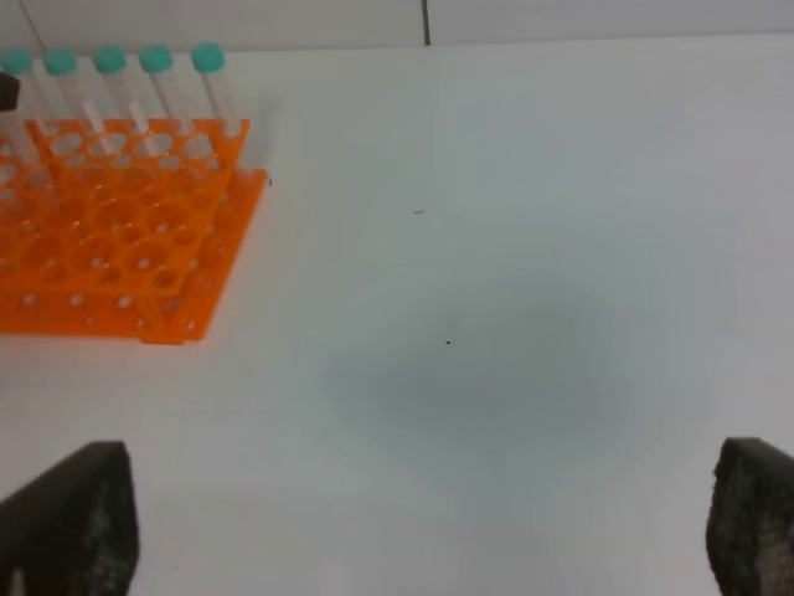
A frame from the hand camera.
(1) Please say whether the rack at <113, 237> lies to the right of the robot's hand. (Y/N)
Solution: N.
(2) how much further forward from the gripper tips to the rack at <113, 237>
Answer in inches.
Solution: 14.8 inches along the approach axis.
